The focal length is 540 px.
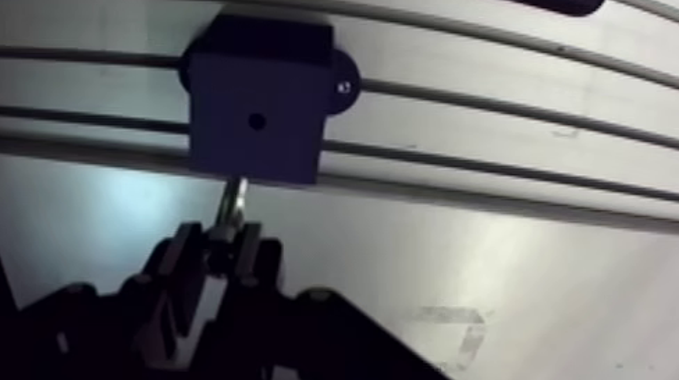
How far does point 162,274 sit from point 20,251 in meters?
0.37

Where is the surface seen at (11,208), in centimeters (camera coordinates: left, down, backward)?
(27.5, 1.5, -38.8)

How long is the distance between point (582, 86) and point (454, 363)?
299mm

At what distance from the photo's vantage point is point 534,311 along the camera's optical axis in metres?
0.47

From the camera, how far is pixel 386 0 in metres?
0.32

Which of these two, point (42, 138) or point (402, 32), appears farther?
point (42, 138)

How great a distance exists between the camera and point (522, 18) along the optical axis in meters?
0.32

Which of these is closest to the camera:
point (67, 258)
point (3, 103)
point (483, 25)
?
point (483, 25)

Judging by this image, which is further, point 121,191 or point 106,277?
point 106,277

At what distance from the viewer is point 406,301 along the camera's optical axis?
45.3 cm

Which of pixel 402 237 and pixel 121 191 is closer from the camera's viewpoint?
pixel 121 191

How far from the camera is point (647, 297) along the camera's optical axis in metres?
0.46

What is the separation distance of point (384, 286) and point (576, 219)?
170 mm

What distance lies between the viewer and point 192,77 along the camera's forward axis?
0.882 ft

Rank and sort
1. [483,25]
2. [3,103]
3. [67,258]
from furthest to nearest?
[67,258] > [3,103] > [483,25]

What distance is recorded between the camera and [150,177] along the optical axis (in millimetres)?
374

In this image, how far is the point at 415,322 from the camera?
18.44 inches

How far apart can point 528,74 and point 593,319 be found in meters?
0.27

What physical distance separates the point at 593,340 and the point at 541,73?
30.6cm

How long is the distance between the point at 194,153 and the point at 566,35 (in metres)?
0.25

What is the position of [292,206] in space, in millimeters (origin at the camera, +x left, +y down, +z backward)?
(34, 12, -395)

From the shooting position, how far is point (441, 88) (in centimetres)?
35.0

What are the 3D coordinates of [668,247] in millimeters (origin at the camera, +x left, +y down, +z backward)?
(-304, 52, -423)
